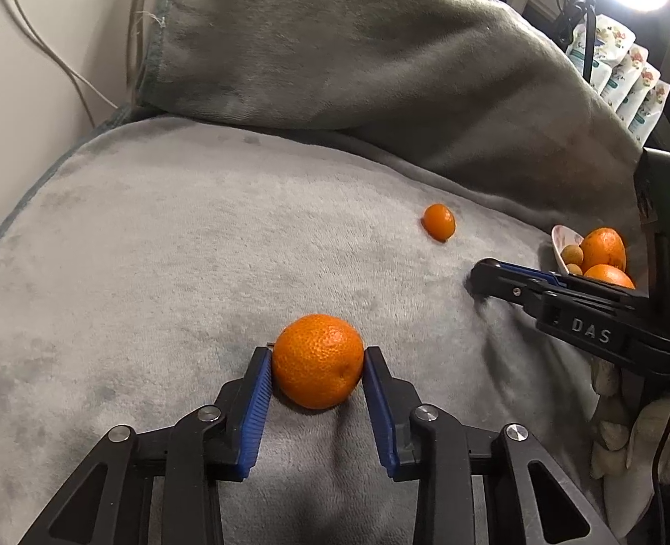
Behind the spot at x=367, y=462, at a greater camera distance, sits the spot at x=379, y=318, by 0.052 meters.
Looking through the camera, the spot at x=397, y=470 is about 0.064 meters away.
Of the spot at x=561, y=368 and the spot at x=140, y=224, the one with the larger depth is the spot at x=561, y=368.
The spot at x=174, y=284 and the spot at x=561, y=368 sit about 0.259 meters from each other.
The spot at x=174, y=284 is at a depth of 0.131 meters.
The depth of the spot at x=157, y=375 is 0.102 meters.
